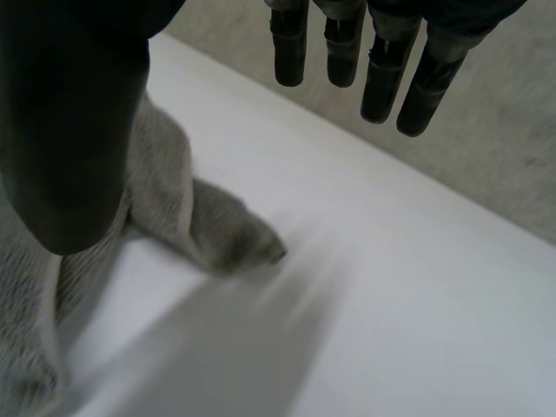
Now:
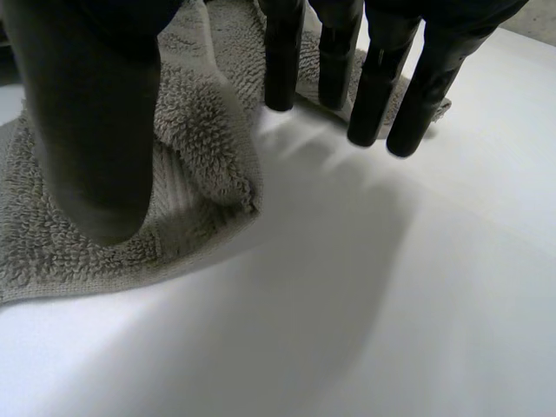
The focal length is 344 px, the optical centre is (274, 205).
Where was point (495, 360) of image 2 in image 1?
out of view
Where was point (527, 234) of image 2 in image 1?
[331, 375]
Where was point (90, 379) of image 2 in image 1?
out of view
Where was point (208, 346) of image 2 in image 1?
out of view
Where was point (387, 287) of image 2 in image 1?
out of view
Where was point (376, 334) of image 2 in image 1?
out of view
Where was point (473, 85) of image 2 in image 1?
[330, 213]
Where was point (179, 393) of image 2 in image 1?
out of view
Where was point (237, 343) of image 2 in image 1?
out of view
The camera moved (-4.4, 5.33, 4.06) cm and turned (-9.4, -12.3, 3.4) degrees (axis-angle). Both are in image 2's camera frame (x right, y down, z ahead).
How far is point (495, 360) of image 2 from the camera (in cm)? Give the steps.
Match in image 1: out of view, so can't triangulate
Estimated depth: about 12.9 cm
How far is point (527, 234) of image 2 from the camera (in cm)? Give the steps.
Match in image 1: (331, 375)
Lens distortion: small
Corrected for the turn = (331, 375) rotated by (9.4, 12.3, -3.4) degrees = (413, 312)
Shift in x = 413 - 527 = -114 px
Pixels from centre = 413 - 274 = 139 px
Depth = (focal length * move right - pixels from centre * move ahead) / shift = (344 * (-4.4) - 139 * 4.06) / (-114) = (-1513.6 - 564.34) / (-114) = -2077.94 / (-114) = 18.2 cm
